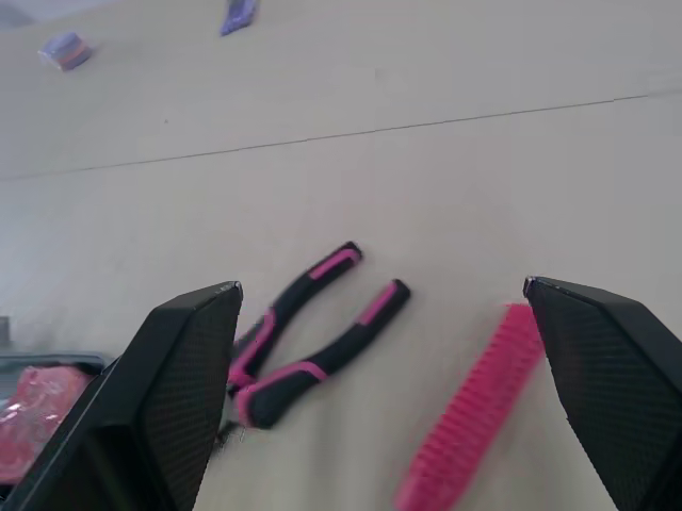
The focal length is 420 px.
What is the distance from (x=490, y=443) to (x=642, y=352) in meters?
0.12

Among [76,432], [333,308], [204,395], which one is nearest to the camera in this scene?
[76,432]

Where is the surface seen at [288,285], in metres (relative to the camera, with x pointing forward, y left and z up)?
(0.233, 0.030, -0.016)

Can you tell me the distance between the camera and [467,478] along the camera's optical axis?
0.16m

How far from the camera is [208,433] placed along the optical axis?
79 mm

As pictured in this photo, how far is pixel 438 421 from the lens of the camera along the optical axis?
181 millimetres

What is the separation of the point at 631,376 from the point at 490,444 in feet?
0.39

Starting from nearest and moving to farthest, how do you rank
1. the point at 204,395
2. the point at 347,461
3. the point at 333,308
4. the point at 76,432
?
the point at 76,432 → the point at 204,395 → the point at 347,461 → the point at 333,308

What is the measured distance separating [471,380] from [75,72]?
2.150ft

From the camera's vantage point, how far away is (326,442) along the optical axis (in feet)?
0.63

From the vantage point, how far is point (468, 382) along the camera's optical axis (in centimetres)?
17.2

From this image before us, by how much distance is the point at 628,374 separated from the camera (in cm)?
6.5

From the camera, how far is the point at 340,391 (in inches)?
8.06

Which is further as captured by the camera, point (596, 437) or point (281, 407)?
point (281, 407)

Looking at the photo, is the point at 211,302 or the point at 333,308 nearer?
the point at 211,302

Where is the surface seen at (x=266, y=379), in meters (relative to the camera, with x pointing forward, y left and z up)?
(0.204, 0.037, -0.060)

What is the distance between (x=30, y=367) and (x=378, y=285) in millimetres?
201

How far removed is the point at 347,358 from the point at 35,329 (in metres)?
0.25

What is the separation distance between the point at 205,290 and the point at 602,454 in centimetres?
8.4

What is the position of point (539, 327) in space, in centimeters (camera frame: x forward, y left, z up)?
(9.8, -4.7, -1.7)

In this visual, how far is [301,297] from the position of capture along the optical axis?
228 mm

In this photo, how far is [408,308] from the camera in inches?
8.60

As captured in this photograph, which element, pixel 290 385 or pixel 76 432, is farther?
pixel 290 385
